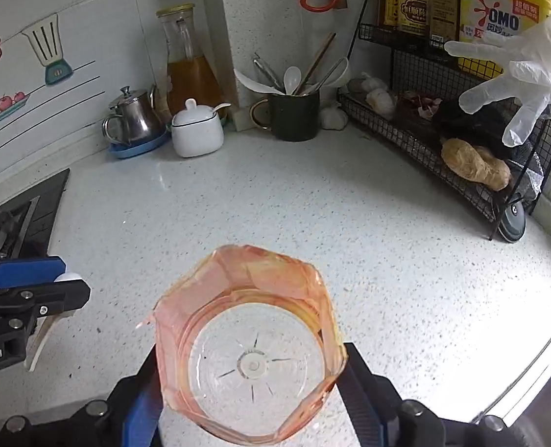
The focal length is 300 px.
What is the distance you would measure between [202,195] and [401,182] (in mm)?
283

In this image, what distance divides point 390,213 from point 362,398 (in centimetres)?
30.9

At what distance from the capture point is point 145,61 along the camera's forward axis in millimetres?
528

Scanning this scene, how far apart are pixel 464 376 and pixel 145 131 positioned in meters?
0.611

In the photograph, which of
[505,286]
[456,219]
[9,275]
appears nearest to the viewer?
[9,275]

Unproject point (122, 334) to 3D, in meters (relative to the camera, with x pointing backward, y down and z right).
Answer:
(-0.245, 0.103, -0.147)

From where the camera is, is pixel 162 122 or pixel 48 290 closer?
pixel 48 290

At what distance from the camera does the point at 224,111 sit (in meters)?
0.559

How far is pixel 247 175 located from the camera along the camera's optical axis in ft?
1.423

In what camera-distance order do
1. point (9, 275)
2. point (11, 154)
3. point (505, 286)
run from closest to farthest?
point (9, 275)
point (505, 286)
point (11, 154)

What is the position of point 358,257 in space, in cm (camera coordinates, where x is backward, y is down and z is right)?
(-30.3, 3.4, 8.7)

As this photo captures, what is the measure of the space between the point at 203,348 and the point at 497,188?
368mm

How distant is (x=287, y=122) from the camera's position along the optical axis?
1.591ft

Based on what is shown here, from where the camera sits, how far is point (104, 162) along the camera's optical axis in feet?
1.753

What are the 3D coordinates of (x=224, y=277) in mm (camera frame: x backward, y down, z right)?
(-95, 17, -17)

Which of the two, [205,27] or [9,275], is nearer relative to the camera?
[9,275]

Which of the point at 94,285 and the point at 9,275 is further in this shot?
the point at 94,285

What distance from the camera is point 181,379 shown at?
0.082 meters

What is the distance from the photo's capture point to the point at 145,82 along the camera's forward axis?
556 mm

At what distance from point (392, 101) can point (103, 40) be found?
0.564 metres

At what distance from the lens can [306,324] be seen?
92mm

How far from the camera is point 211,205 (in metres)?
0.384

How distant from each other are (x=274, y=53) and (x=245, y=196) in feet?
0.981
